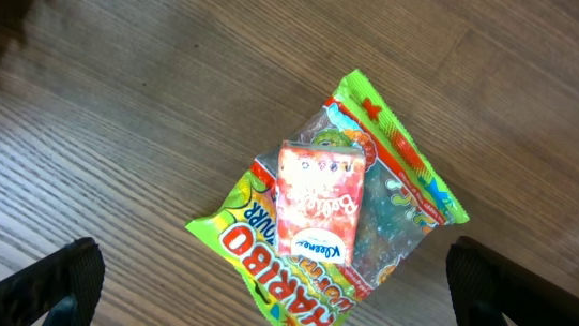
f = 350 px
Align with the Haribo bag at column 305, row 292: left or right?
Right.
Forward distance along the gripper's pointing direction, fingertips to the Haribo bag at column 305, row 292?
Approx. 10.2 centimeters.
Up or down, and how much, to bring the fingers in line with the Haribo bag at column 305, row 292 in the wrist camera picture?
Down 13.9 centimeters.
